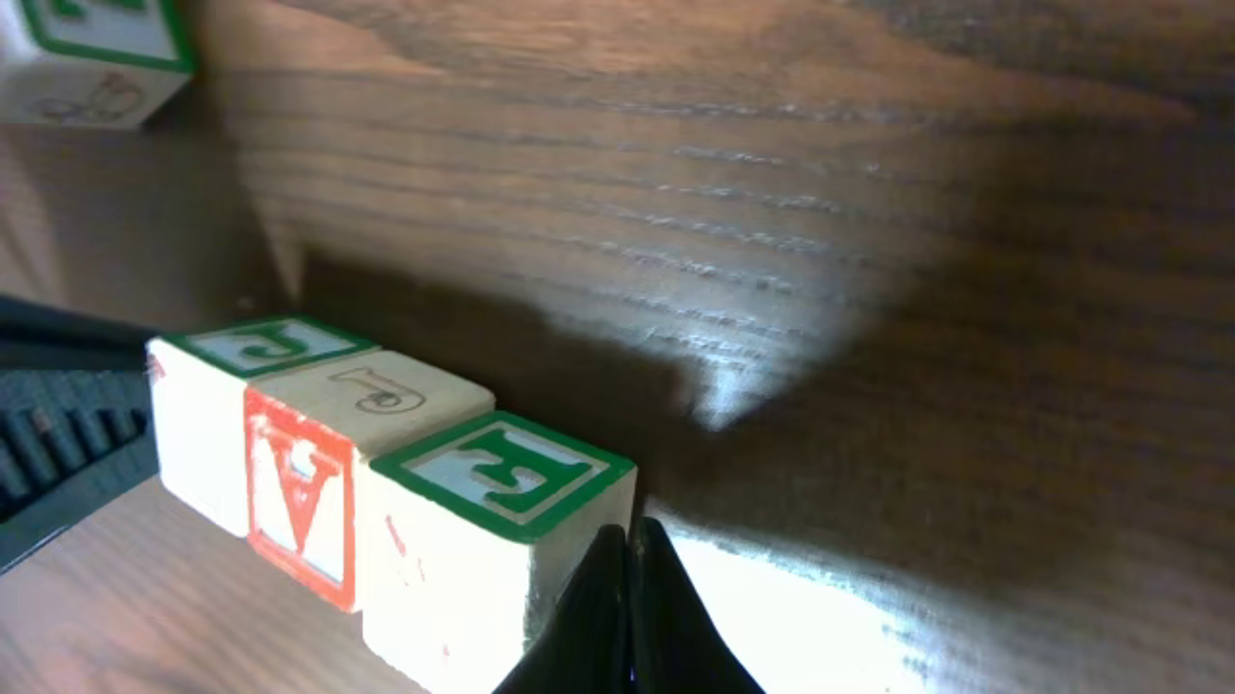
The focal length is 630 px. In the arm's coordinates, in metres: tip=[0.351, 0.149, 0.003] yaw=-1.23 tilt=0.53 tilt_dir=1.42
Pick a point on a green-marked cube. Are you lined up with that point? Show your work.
Green-marked cube: at (87, 49)
Where the gripper would land: (648, 534)
Gap right in the picture ≈ -0.111 m
Gap up in the picture ≈ 0.085 m
Picture right, in the arm's axes = (cos(yaw), sin(yaw)) = (cos(-1.23), sin(-1.23)) = (0.334, -0.942)
Picture up, in the arm's axes = (-sin(yaw), cos(yaw)) = (0.942, 0.334)
Move = gap right × picture right + gap up × picture up = -0.111 × (0.334, -0.942) + 0.085 × (0.942, 0.334) = (0.043, 0.133) m
New position = tip + move = (0.351, 0.149) + (0.043, 0.133) = (0.394, 0.282) m
Length of the move = √(0.043² + 0.133²) = 0.140 m
Lined up (within 0.02 m)? 0.140 ≥ 0.02, so no
